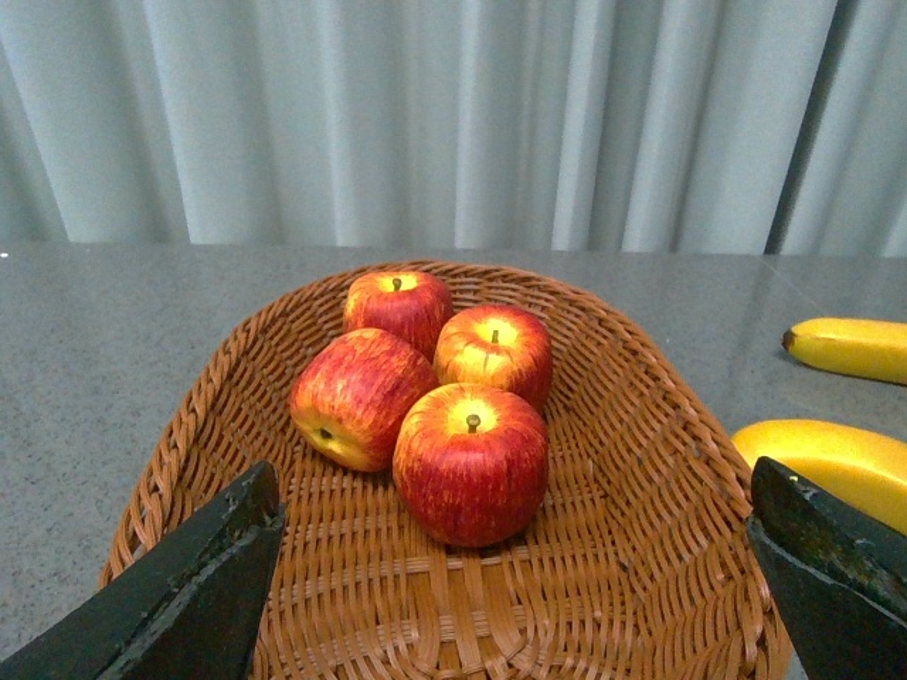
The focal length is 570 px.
If the gripper were lined up over the table apple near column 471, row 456 but meant to reach the banana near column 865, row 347, which way should it shift in the image, left or right? Answer: Right.
Is it correct to say that the banana sits nearer to the camera than the table apple? Answer: No.
Asked to hand over the right-hand one of the two as seen in the picture, which would you give, the table apple or the banana? Answer: The banana.
If a sensor reports each object's distance from the lens in meters, which reading would be higher, the table apple or the banana? Answer: The banana.
Compared with the table apple, does the banana have more room between it and the photo's bottom edge? Answer: Yes.
